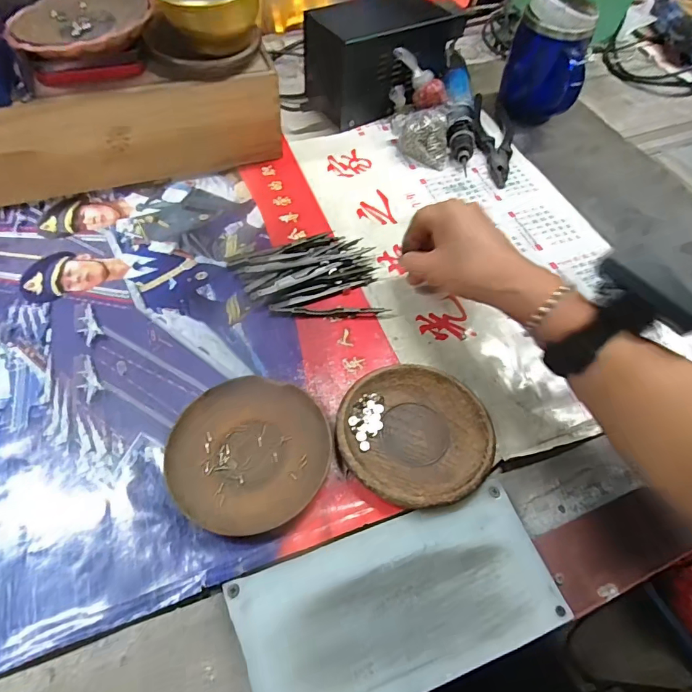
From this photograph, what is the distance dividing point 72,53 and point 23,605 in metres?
0.42

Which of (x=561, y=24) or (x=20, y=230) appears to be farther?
(x=561, y=24)

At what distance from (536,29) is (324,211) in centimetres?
33.2

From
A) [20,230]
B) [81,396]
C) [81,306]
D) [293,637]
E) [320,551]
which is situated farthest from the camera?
[20,230]

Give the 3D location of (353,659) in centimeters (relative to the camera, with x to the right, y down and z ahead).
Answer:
(0.4, 18.6, 26.3)

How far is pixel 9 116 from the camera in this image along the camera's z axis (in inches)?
15.45

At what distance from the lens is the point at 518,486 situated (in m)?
0.33

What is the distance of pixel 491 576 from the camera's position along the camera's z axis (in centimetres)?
29.1

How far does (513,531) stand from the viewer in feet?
1.01

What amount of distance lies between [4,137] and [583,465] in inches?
22.68

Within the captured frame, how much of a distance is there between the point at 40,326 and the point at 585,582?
0.47 m

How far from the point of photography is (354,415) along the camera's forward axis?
33.9 centimetres

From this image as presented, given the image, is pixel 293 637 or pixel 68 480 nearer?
pixel 293 637

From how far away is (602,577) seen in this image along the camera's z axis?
0.30m

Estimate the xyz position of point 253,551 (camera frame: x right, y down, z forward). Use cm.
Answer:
(-6.1, 13.5, 29.3)

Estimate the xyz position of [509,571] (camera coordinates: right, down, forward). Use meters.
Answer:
(0.108, 0.149, 0.293)

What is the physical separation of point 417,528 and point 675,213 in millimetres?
466

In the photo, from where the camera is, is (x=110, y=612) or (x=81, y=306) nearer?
(x=110, y=612)

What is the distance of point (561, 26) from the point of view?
1.616ft

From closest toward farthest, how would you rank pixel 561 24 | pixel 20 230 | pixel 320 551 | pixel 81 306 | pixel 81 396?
pixel 320 551
pixel 81 396
pixel 81 306
pixel 20 230
pixel 561 24

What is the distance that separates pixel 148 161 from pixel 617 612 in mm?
1171

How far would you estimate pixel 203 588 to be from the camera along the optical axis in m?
0.28

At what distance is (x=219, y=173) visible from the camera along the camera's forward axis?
50.5 cm
